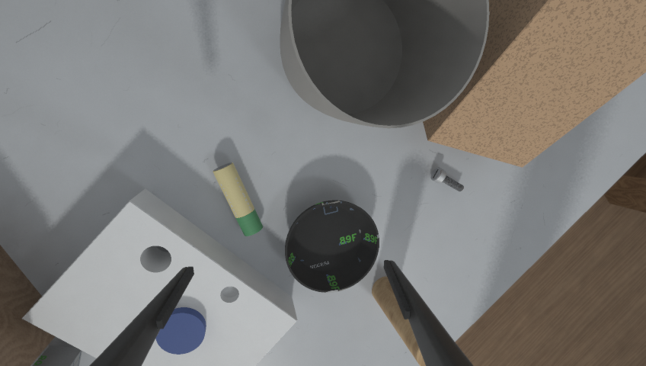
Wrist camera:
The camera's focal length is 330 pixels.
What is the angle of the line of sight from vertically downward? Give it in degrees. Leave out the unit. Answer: 18
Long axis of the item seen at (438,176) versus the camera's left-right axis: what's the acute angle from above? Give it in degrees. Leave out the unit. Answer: 29
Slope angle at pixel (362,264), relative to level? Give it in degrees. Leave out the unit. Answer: 70
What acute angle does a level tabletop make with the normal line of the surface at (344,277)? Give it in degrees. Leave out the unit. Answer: 23
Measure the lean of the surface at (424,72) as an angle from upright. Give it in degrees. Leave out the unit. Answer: 3
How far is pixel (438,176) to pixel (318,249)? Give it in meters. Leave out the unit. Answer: 0.11
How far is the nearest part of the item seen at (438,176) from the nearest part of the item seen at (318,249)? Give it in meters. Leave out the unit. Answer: 0.06
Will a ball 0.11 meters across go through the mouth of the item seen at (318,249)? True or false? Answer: false
